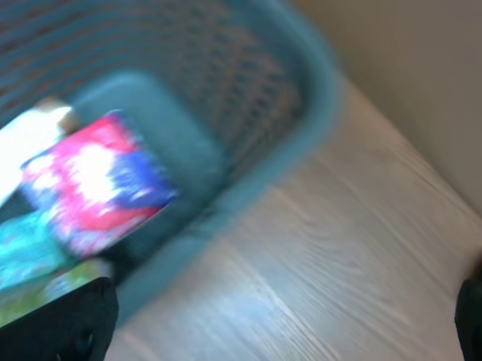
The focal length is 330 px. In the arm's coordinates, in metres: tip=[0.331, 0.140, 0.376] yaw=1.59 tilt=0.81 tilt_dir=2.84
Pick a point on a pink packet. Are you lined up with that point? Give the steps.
Pink packet: at (95, 186)
Going straight down, the gripper lands at: (190, 284)
Error right in the picture ≈ -0.118 m
Error up in the picture ≈ 0.103 m
Picture right, in the arm's axes = (cos(yaw), sin(yaw)) = (cos(1.59), sin(1.59)) = (-0.019, 1.000)
Picture up, in the arm's axes = (-sin(yaw), cos(yaw)) = (-1.000, -0.019)
Move = error right × picture right + error up × picture up = -0.118 × (-0.019, 1.000) + 0.103 × (-1.000, -0.019) = (-0.101, -0.120) m
Goal = tip + move = (0.331, 0.140) + (-0.101, -0.120) = (0.230, 0.020) m
Distance to move = √((-0.101)² + (-0.120)²) = 0.157 m
Lined up (within 0.02 m)? 0.157 ≥ 0.02, so no
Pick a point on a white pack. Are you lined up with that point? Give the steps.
White pack: at (1, 164)
Going straight down, the gripper lands at: (190, 284)
Error right in the picture ≈ -0.226 m
Error up in the picture ≈ 0.127 m
Picture right, in the arm's axes = (cos(yaw), sin(yaw)) = (cos(1.59), sin(1.59)) = (-0.019, 1.000)
Picture up, in the arm's axes = (-sin(yaw), cos(yaw)) = (-1.000, -0.019)
Move = error right × picture right + error up × picture up = -0.226 × (-0.019, 1.000) + 0.127 × (-1.000, -0.019) = (-0.123, -0.228) m
Goal = tip + move = (0.331, 0.140) + (-0.123, -0.228) = (0.208, -0.088) m
Distance to move = √((-0.123)² + (-0.228)²) = 0.259 m
Lined up (within 0.02 m)? 0.259 ≥ 0.02, so no
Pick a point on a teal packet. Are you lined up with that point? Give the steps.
Teal packet: at (5, 255)
Going straight down, the gripper lands at: (190, 284)
Error right in the picture ≈ -0.199 m
Error up in the picture ≈ 0.028 m
Picture right, in the arm's axes = (cos(yaw), sin(yaw)) = (cos(1.59), sin(1.59)) = (-0.019, 1.000)
Picture up, in the arm's axes = (-sin(yaw), cos(yaw)) = (-1.000, -0.019)
Move = error right × picture right + error up × picture up = -0.199 × (-0.019, 1.000) + 0.028 × (-1.000, -0.019) = (-0.024, -0.200) m
Goal = tip + move = (0.331, 0.140) + (-0.024, -0.200) = (0.307, -0.060) m
Distance to move = √((-0.024)² + (-0.200)²) = 0.201 m
Lined up (within 0.02 m)? 0.201 ≥ 0.02, so no
